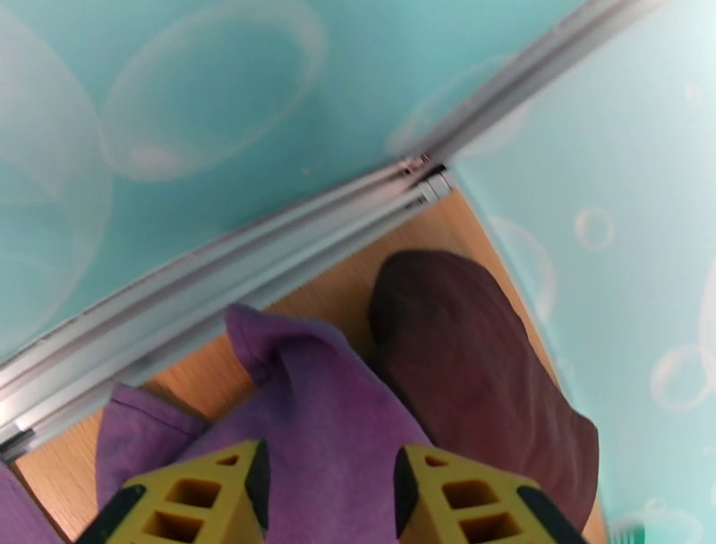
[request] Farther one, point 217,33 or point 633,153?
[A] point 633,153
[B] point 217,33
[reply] [A] point 633,153
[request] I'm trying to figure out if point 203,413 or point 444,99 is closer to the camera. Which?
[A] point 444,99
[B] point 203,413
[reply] [B] point 203,413
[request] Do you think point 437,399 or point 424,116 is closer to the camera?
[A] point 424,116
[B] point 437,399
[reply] [B] point 437,399
